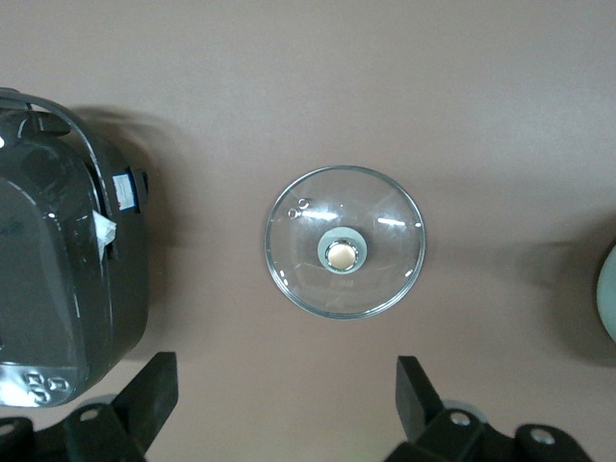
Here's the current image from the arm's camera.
Q: Is it the case that the spot at (157, 198) lies farther from the camera than the spot at (17, 370)?
A: Yes
Q: what is distance of the spot at (445, 423) to the camera
Tell me briefly.
A: Depth: 104 millimeters.
Q: For the spot at (564, 397) and the spot at (116, 194), which is farther from the camera? Tell me briefly.
A: The spot at (564, 397), I'd say.
